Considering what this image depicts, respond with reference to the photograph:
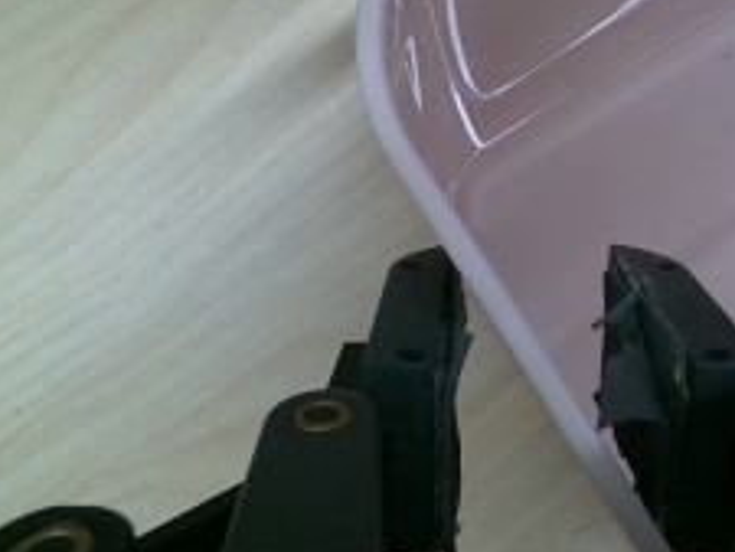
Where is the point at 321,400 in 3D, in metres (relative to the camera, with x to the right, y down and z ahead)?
(-0.005, 0.013, 0.077)

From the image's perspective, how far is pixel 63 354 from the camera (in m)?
0.210

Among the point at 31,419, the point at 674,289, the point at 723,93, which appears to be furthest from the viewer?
the point at 31,419

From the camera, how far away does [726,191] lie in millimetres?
186

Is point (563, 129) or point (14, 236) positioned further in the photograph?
point (14, 236)

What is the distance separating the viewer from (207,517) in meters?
0.072

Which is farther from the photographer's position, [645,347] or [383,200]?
[383,200]

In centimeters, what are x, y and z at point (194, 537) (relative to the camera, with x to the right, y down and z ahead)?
(-1.6, 2.5, 7.1)

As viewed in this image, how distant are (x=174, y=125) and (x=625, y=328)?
0.154 metres

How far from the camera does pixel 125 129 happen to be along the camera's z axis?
0.701ft

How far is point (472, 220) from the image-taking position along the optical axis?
19.5cm

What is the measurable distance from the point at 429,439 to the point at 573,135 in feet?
0.453

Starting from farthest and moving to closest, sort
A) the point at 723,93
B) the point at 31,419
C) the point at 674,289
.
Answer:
the point at 31,419 → the point at 723,93 → the point at 674,289

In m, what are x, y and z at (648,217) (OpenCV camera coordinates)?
(0.078, -0.016, 0.189)

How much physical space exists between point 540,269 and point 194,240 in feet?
0.318

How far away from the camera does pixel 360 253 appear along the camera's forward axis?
0.657ft

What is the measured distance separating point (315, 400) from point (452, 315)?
2.5 cm

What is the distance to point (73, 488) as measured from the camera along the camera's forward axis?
0.207 metres

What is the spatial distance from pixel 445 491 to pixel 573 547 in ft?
0.404

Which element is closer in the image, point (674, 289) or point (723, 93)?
point (674, 289)

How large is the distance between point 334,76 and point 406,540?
0.153m

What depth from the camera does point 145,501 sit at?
203mm

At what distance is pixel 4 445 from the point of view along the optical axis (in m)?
0.211
